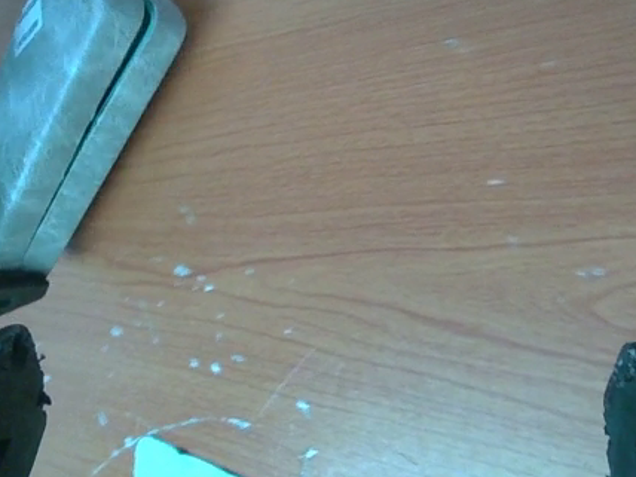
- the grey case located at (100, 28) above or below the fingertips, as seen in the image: above
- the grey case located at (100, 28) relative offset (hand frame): 87 mm to the left, 15 mm up, 147 mm forward
